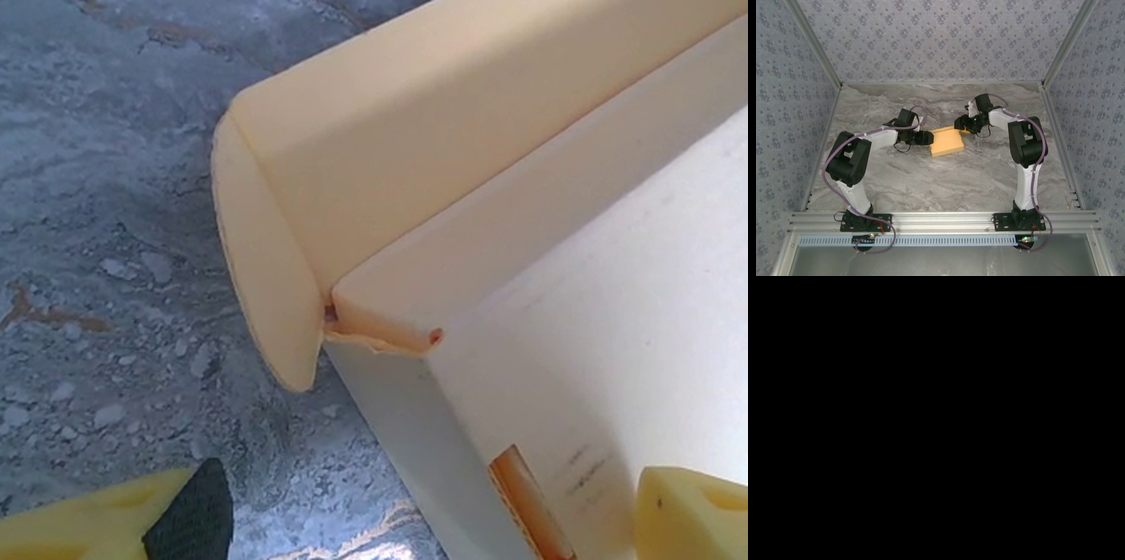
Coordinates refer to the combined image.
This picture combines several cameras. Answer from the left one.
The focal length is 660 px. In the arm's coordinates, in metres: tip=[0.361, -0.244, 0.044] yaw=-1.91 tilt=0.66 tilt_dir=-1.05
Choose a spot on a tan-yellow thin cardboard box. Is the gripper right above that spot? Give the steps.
Tan-yellow thin cardboard box: pixel (676, 225)
Going straight down, the gripper lands at: (351, 455)
Offset right in the picture ~ 0.033 m
Offset up in the picture ~ 0.040 m
Picture right, in the arm's axes = (cos(yaw), sin(yaw)) = (cos(-1.91), sin(-1.91)) = (-0.333, -0.943)
Picture up, in the arm's axes = (-sin(yaw), cos(yaw)) = (0.943, -0.333)
Move = offset right * picture right + offset up * picture up = 0.033 * (-0.333, -0.943) + 0.040 * (0.943, -0.333) = (0.027, -0.044) m
New position = tip + move = (0.361, -0.244) + (0.027, -0.044) = (0.388, -0.288) m
Distance to move = sqrt(0.027**2 + (-0.044)**2) = 0.052 m
Lined up (within 0.02 m)? 0.052 >= 0.02, so no
